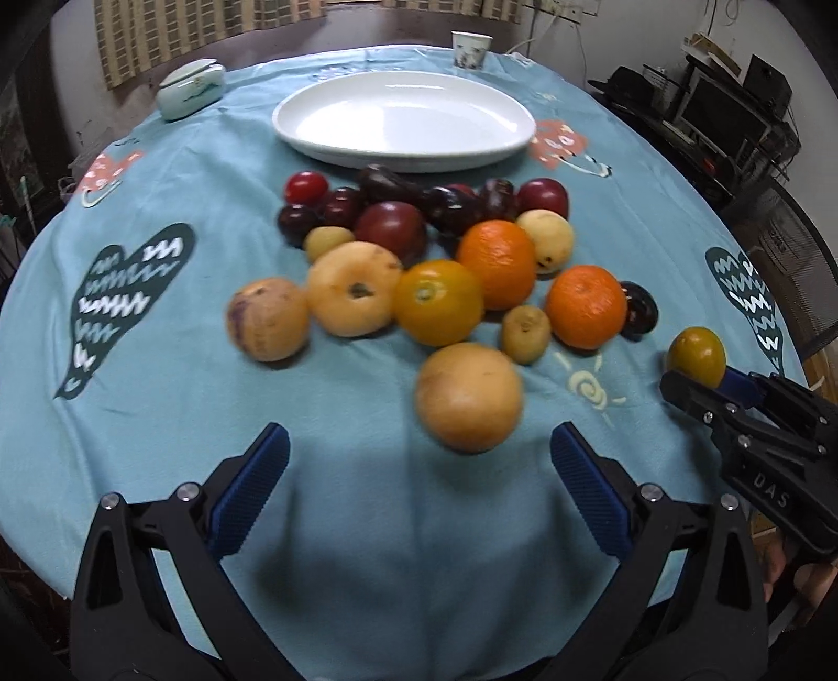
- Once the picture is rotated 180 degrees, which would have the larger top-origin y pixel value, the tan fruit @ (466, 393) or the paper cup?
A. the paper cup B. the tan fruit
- A
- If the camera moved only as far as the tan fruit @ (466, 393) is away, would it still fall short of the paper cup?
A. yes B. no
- A
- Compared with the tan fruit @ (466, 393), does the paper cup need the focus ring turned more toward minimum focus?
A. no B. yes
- A
